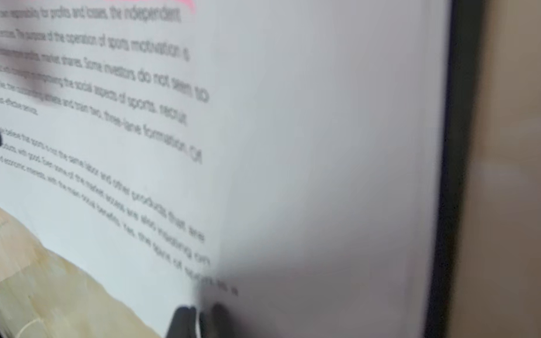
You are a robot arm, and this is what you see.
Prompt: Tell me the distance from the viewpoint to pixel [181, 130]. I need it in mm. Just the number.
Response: 79

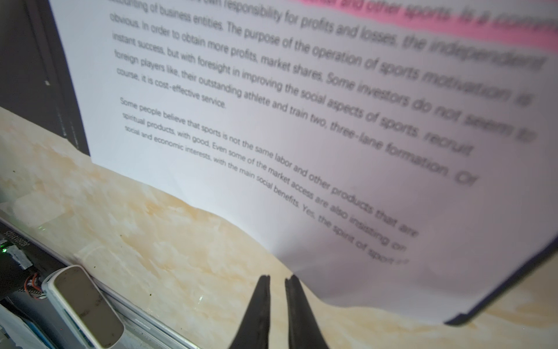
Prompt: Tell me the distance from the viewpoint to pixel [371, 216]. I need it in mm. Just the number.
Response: 78

